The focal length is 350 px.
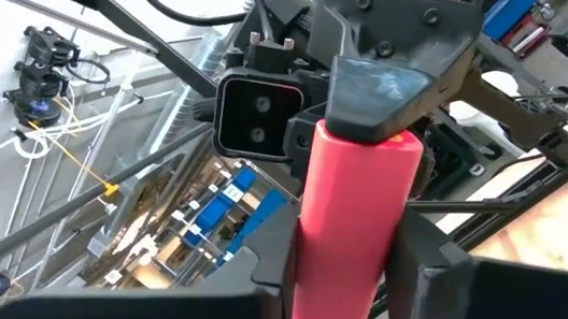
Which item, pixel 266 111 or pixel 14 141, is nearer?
pixel 266 111

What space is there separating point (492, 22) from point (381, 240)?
377.1 cm

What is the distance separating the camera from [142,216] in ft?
14.790

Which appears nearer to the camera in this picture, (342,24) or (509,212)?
(342,24)

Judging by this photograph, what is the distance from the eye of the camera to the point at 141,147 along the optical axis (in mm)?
4560

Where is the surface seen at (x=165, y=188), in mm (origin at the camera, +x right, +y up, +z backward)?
(-1574, -383, -4615)

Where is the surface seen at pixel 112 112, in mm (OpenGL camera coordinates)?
(-1779, 492, -3596)

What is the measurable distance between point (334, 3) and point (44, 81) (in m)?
3.198

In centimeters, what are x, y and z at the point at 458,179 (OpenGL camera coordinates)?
(140.5, -16.3, -278.1)

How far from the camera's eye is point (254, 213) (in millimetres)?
4534

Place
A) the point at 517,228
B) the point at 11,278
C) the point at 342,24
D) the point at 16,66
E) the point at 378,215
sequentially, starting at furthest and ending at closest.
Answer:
the point at 11,278
the point at 16,66
the point at 517,228
the point at 342,24
the point at 378,215

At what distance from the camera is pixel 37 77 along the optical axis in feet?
8.643

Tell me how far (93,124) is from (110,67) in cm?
62.2

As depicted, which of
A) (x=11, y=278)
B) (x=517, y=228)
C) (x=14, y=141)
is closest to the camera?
(x=517, y=228)

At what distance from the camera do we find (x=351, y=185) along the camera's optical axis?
7.9cm

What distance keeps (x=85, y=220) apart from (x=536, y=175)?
475.2cm

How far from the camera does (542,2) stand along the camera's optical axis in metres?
2.986

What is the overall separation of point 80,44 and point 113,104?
0.839m

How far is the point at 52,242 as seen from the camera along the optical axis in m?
3.930

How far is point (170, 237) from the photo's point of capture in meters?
4.069

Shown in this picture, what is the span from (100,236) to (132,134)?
1.359 meters

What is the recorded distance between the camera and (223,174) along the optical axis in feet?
15.029
